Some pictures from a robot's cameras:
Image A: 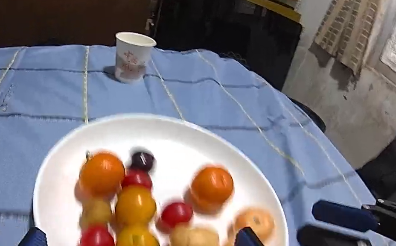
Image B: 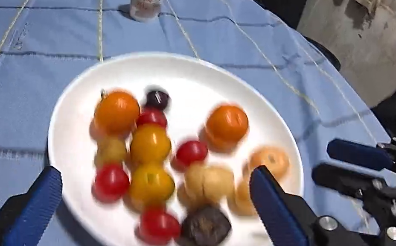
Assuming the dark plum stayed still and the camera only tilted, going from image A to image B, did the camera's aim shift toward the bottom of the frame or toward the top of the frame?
toward the bottom of the frame

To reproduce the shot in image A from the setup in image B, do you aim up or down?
up

